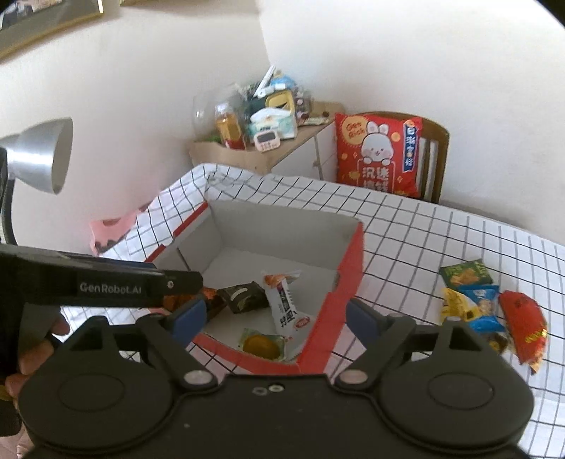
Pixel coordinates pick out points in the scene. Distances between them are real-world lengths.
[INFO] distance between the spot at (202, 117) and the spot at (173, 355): 833mm
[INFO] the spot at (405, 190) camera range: 955mm
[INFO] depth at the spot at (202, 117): 749mm
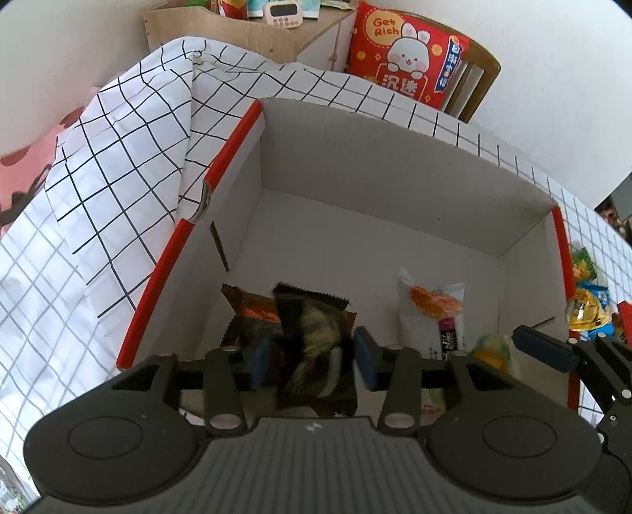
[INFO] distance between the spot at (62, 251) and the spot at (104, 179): 93mm
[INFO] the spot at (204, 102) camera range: 334mm
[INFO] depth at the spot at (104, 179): 261mm
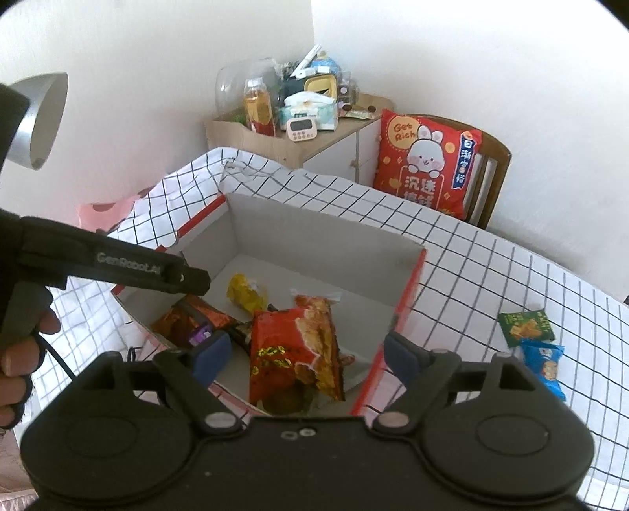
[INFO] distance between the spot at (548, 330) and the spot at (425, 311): 185mm
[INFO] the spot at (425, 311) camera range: 351mm
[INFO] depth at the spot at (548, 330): 288mm
